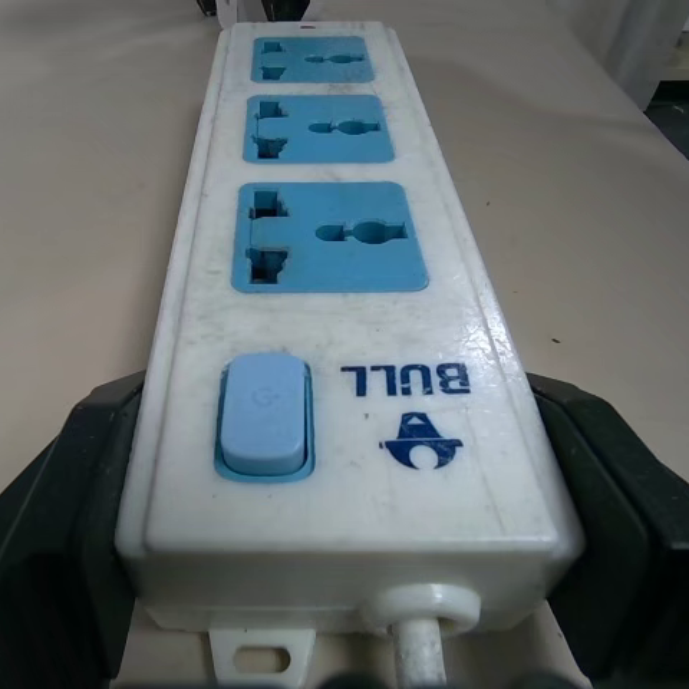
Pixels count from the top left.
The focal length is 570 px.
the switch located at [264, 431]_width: 0.011 meters
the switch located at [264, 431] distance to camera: 0.071 meters
